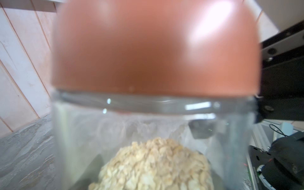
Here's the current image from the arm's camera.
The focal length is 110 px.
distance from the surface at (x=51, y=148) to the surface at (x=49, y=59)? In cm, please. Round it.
31

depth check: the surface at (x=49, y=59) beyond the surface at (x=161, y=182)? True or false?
true

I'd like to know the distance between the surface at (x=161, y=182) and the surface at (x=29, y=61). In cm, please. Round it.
54

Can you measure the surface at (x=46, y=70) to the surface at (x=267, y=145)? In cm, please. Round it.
85

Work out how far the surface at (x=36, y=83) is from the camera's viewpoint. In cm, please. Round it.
39

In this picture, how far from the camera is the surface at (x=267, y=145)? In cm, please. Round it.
37

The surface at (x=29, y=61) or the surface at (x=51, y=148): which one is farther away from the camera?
surface at (x=29, y=61)

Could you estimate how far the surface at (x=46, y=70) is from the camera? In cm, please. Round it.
41

